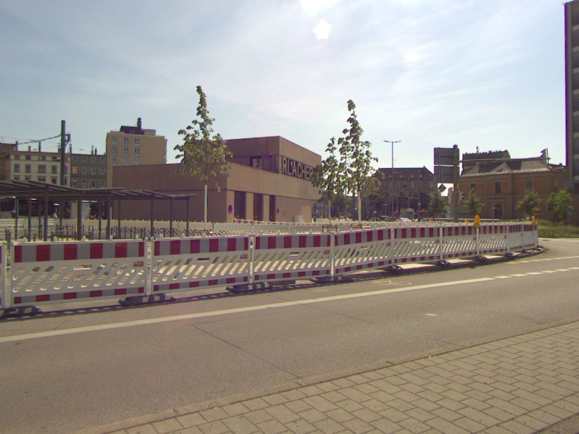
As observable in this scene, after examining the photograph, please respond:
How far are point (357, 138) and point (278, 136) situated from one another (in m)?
18.4

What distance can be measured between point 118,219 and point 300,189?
1980 centimetres

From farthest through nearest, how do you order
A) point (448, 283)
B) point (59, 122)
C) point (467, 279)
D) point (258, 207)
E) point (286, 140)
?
point (286, 140)
point (258, 207)
point (59, 122)
point (467, 279)
point (448, 283)

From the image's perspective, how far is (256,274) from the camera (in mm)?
9016

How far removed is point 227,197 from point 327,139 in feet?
23.8

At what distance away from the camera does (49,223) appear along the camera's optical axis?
25.8 metres

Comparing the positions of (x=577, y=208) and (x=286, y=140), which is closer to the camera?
(x=286, y=140)

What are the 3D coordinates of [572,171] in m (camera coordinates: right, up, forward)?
(48.78, 7.69, 81.29)

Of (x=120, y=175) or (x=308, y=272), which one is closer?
(x=308, y=272)

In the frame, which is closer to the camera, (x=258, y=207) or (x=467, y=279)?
(x=467, y=279)

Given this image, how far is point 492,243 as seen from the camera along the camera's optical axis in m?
15.2

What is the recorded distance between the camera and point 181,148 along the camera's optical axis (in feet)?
48.6

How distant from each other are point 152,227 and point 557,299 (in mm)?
20721

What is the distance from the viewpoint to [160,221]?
24280 mm

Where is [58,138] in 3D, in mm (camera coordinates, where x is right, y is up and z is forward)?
(-14408, 4695, 25908)

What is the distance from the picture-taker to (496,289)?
8.53 metres

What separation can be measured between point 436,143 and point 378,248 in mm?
17599

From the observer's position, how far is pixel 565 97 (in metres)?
81.5

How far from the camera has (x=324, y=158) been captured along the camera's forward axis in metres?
23.5

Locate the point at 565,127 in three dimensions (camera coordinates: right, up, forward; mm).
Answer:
(48025, 15249, 81706)

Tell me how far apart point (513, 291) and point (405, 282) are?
196cm

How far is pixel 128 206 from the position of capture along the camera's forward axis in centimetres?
2921

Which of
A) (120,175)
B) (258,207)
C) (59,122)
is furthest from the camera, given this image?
(258,207)
